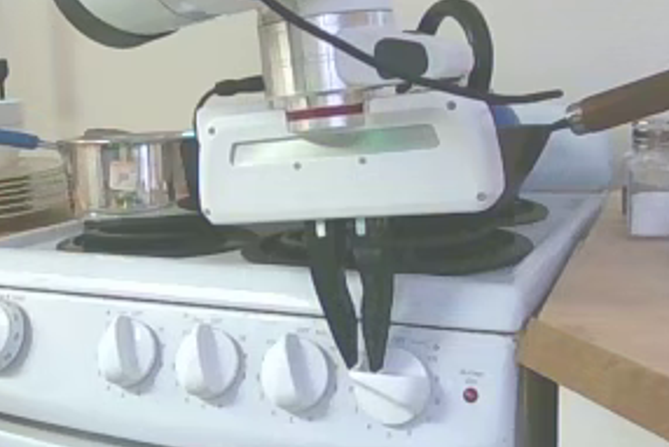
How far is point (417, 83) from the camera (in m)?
0.53
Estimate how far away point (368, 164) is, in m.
0.57
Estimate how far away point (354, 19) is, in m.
0.55
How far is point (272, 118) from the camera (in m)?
0.59
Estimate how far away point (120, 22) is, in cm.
55.1
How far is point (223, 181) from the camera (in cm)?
61.8
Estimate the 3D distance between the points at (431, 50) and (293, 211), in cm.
13.9
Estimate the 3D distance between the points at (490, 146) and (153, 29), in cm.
20.9
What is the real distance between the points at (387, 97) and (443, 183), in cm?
6.1
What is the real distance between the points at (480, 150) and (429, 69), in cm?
5.5
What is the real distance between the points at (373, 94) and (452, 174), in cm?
6.6
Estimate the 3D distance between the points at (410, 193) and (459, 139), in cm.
4.5
